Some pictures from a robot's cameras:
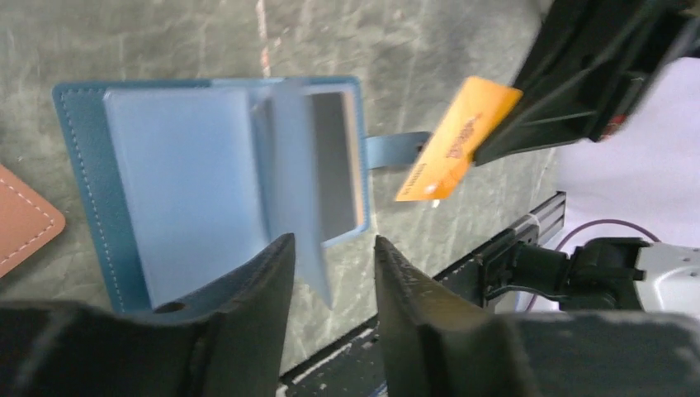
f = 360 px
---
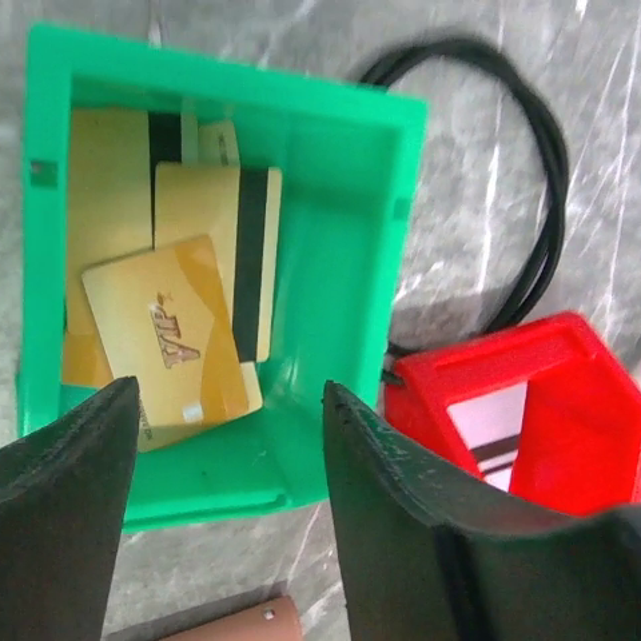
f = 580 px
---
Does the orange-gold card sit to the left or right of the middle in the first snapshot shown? right
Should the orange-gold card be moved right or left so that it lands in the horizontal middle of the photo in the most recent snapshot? right
